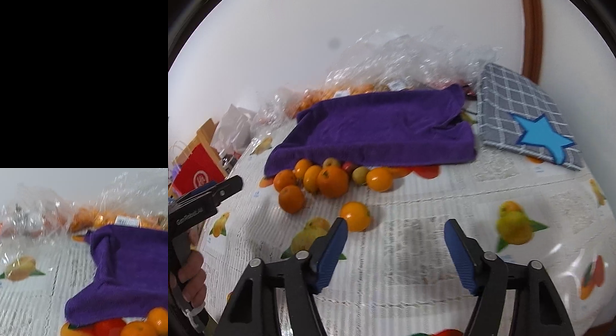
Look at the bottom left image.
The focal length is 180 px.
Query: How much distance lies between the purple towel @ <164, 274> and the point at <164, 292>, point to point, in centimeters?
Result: 9.4
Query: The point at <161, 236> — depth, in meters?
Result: 0.378
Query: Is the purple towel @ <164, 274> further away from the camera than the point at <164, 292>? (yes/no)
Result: Yes
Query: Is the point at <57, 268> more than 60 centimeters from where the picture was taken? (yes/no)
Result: No
